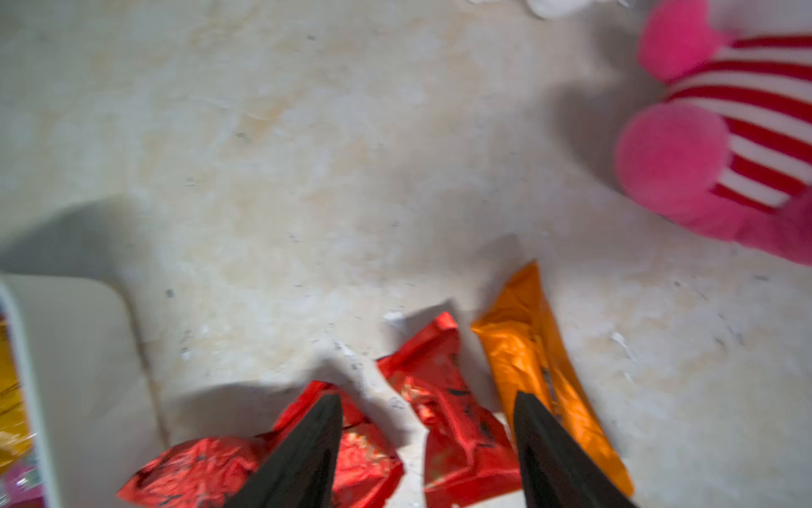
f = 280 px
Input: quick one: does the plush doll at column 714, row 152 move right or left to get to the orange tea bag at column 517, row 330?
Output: left
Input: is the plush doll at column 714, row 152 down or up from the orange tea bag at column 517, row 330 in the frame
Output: up
